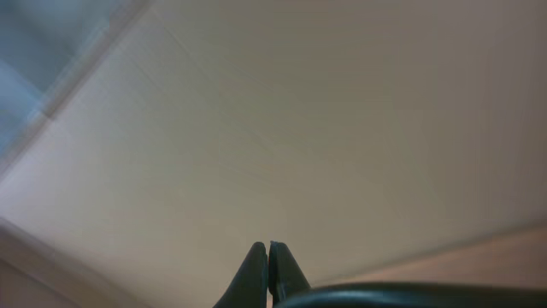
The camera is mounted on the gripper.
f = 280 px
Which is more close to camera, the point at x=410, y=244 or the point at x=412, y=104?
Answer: point at x=412, y=104
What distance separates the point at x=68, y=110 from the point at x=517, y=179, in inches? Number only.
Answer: 35.4
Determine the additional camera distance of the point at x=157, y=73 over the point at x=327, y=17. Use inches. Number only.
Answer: 3.5
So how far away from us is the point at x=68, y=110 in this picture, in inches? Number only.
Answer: 22.8
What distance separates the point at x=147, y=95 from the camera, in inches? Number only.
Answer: 21.1
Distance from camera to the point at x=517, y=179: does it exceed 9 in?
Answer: Yes
